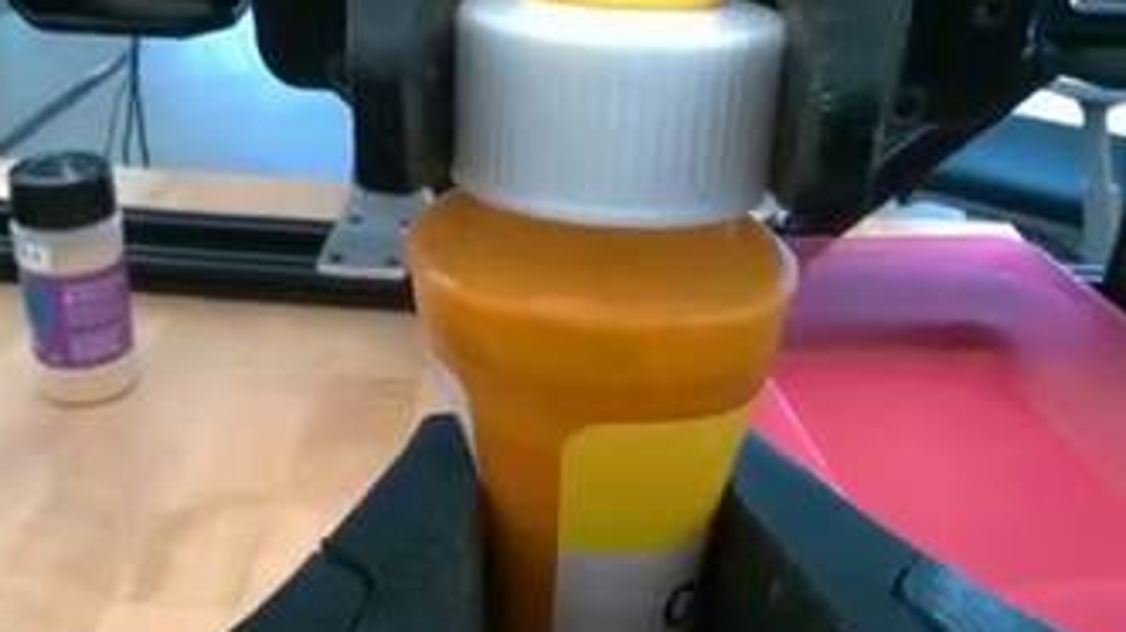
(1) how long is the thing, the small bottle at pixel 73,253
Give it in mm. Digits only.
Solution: 115
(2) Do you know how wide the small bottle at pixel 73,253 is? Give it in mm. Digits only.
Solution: 42
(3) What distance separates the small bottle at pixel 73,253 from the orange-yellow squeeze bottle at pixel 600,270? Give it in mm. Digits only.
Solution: 444
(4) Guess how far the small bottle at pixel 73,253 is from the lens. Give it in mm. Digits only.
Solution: 480
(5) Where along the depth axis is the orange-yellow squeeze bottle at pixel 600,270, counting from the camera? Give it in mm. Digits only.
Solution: 78
